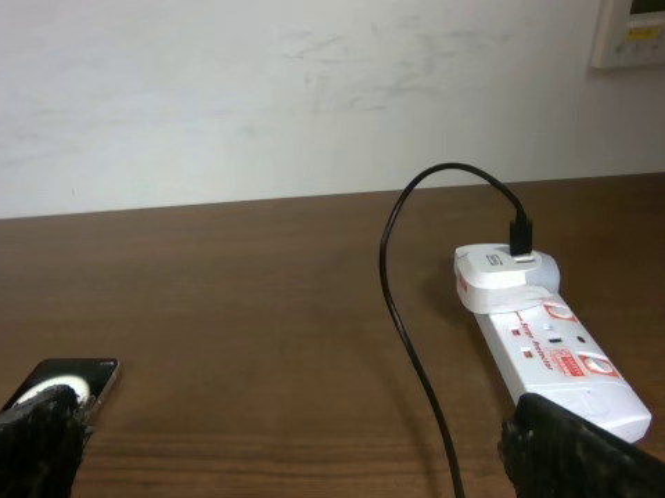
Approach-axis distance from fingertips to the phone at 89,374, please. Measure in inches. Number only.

8.2

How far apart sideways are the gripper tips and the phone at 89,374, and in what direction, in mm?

168 left

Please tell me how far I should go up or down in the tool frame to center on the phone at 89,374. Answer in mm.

167 down

